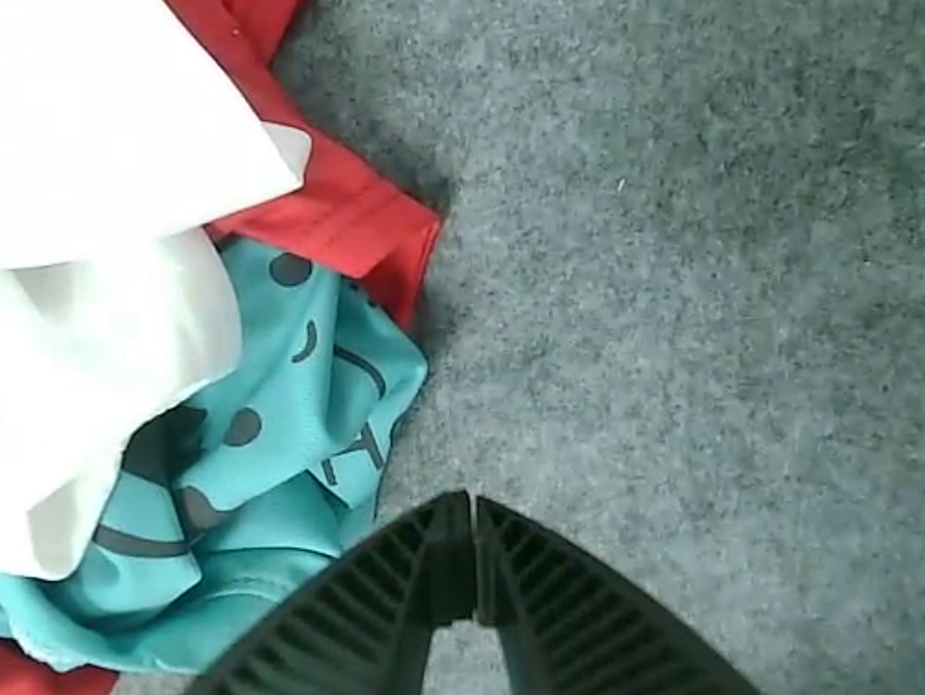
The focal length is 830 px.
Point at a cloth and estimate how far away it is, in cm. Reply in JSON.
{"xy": [249, 485], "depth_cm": 18.7}
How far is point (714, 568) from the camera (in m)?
0.239
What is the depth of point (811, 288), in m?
0.224
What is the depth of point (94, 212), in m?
0.172
